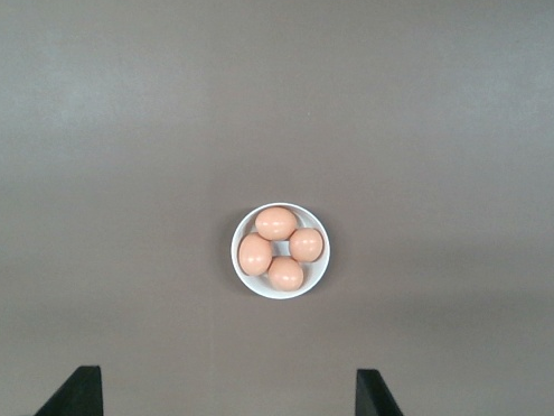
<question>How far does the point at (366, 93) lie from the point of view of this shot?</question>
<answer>54.5 centimetres</answer>
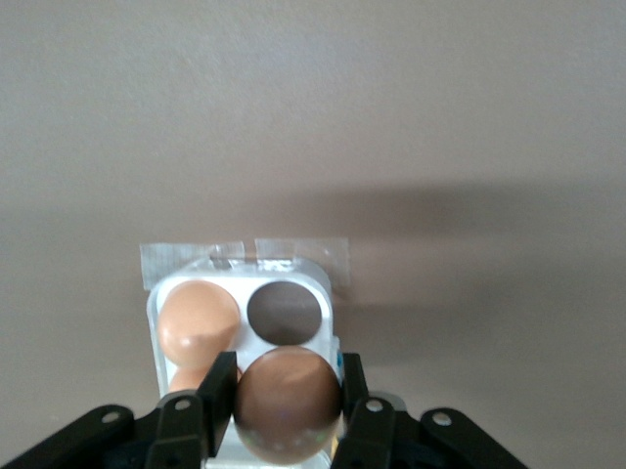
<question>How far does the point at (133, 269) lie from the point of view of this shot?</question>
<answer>24.0 centimetres</answer>
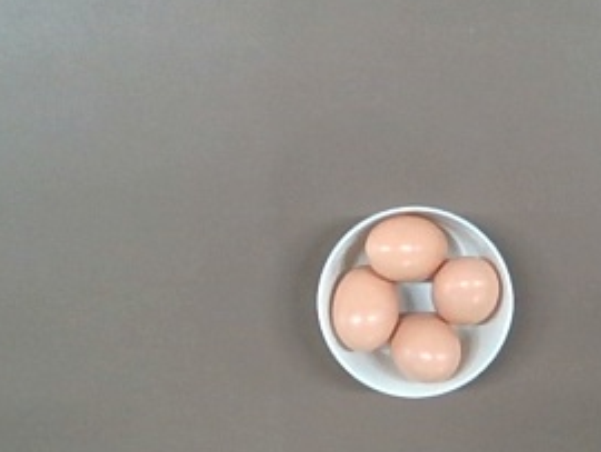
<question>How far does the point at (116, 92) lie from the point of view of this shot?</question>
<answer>56.9 centimetres</answer>
